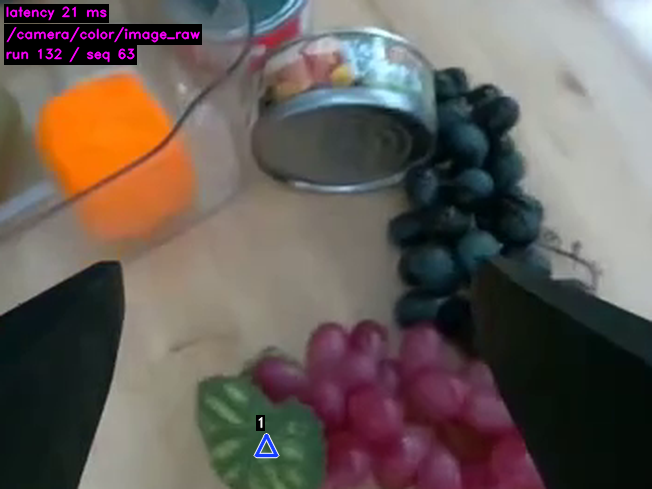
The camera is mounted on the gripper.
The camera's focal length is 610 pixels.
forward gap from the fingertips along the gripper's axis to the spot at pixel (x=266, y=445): 70 mm
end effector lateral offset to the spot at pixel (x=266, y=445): 7 mm left
